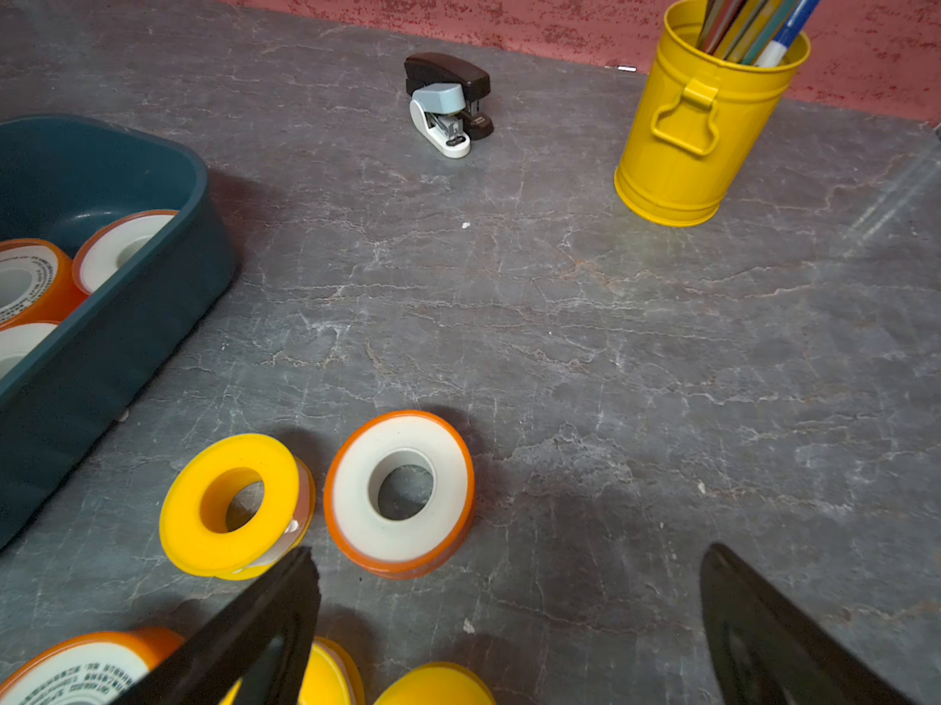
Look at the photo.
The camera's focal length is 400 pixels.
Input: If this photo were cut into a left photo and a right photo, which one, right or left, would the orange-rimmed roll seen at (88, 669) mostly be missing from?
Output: right
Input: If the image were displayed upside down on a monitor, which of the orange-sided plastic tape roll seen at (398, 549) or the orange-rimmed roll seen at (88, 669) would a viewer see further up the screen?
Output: the orange-rimmed roll
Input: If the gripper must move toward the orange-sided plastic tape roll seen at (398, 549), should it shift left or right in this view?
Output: left
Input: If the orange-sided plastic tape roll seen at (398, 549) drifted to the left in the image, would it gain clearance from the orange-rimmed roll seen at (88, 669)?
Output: no
